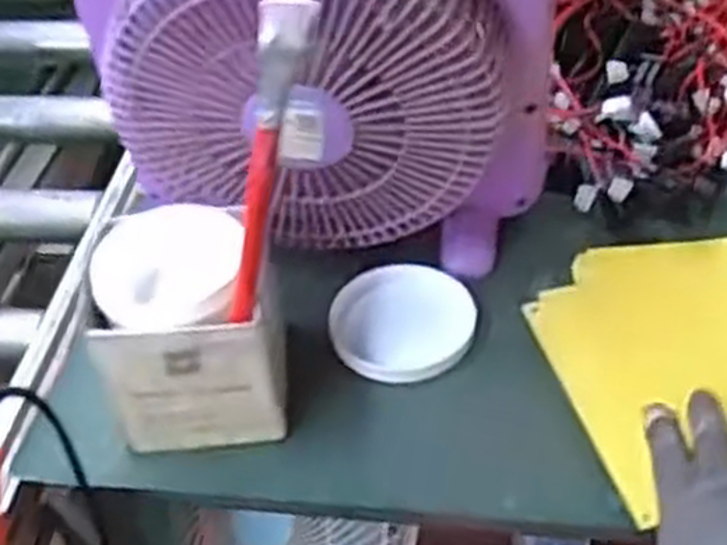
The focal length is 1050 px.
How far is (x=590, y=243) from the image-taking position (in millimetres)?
782

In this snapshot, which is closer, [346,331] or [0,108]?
[346,331]

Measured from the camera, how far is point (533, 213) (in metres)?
0.81

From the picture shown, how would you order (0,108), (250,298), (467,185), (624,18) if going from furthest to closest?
(0,108)
(624,18)
(467,185)
(250,298)

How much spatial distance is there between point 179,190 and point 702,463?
0.40 meters

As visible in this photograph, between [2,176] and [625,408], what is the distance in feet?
3.34

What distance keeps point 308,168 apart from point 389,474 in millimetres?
203

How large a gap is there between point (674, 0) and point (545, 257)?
1.120 ft

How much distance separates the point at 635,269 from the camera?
740mm

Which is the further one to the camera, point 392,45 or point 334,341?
point 334,341

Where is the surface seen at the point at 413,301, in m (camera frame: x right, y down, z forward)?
(0.035, 0.020, 0.747)

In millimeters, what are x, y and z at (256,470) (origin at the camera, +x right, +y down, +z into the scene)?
(-69, 127, 679)

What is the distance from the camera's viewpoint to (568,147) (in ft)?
2.67

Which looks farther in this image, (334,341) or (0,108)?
(0,108)

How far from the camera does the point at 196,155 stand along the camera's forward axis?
28.23 inches

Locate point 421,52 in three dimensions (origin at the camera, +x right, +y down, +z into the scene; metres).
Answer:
(0.034, -0.130, 0.614)

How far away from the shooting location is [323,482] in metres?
0.67

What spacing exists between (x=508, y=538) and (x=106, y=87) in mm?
596

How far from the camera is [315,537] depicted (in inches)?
31.70

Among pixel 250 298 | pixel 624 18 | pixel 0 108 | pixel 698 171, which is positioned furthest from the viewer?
pixel 0 108

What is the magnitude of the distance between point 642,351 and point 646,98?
259 mm

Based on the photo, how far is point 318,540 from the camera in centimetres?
80.5

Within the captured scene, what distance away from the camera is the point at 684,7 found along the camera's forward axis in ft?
3.15
